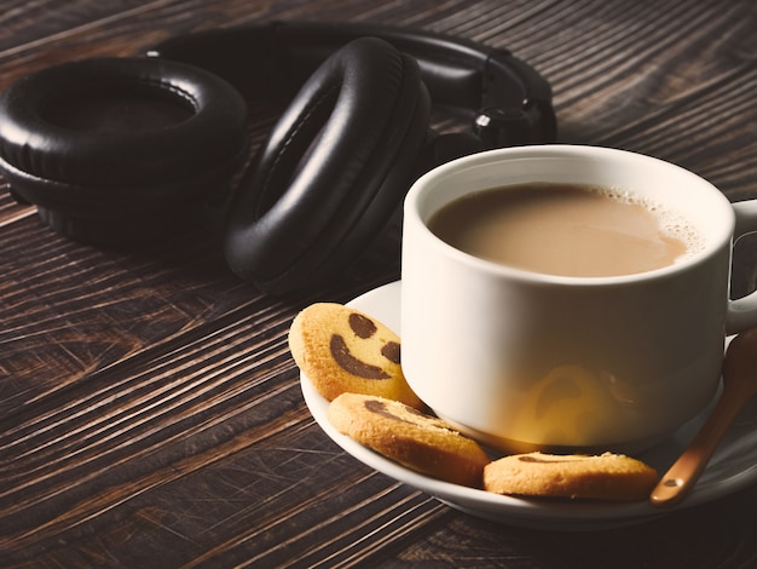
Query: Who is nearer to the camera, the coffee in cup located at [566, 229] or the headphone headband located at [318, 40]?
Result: The coffee in cup
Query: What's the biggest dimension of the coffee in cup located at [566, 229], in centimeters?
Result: 7.1 centimeters
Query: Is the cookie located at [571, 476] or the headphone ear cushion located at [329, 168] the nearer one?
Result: The cookie
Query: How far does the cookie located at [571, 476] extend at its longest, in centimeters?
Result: 4.0 centimeters
